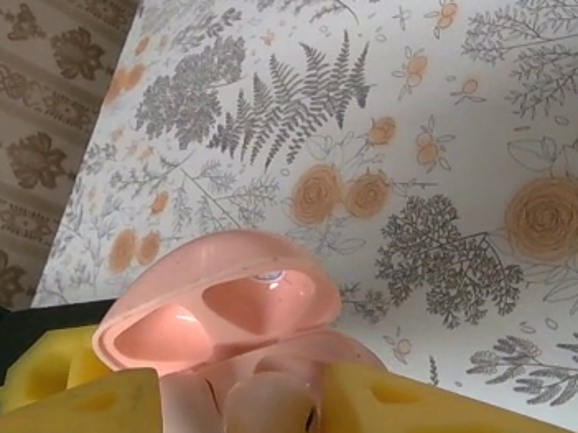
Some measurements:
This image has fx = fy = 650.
**Find the depth of point (40, 173). [centimetres] A rough figure will do.**
72

**Judging by depth only, is point (377, 58) nearer to the viewer than point (424, 221)? Answer yes or no.**
no

**Estimate how far point (377, 58) lies from point (40, 173) in the physical scene. [centimetres] A rough figure will do.**
47

**what is distance of point (409, 328) to the camera
[centimetres] A rough figure will do.**
33

